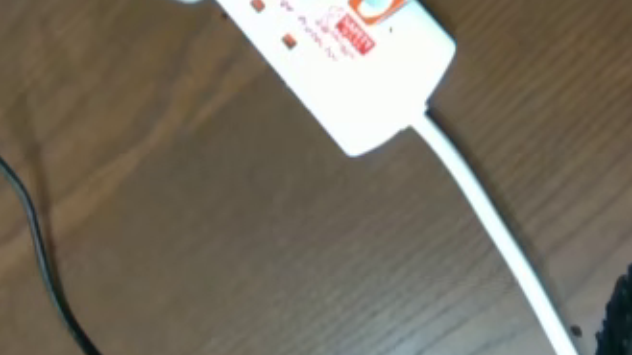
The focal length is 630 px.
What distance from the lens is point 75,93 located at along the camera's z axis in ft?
1.051

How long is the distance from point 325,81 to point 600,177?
123 mm

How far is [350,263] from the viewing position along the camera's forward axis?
0.299m

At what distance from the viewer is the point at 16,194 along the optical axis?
332mm

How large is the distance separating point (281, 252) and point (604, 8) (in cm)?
18.0

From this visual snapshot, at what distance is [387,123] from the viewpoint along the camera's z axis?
0.870 ft

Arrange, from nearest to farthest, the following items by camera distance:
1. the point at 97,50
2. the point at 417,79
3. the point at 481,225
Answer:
the point at 417,79
the point at 481,225
the point at 97,50

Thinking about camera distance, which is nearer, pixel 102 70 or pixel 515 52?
pixel 515 52

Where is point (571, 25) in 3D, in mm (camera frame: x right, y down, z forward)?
(109, -66, 272)

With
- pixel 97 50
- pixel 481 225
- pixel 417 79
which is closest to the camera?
pixel 417 79

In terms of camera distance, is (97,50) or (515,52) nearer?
(515,52)

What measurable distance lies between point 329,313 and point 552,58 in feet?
0.502

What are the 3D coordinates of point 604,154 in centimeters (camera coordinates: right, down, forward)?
(12.2, -1.0, 27.4)

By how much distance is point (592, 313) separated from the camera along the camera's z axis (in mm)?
280

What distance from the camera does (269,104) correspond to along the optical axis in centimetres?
30.0

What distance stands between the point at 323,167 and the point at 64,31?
0.157 m

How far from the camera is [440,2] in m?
0.281

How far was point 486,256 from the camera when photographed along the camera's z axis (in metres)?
0.287

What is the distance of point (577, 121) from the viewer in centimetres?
27.5

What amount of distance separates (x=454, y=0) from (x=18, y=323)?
0.927 ft

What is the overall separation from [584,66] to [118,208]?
0.232 meters

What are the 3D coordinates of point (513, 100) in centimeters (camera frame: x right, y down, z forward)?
(8.6, -3.4, 27.9)

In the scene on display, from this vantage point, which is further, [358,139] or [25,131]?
[25,131]
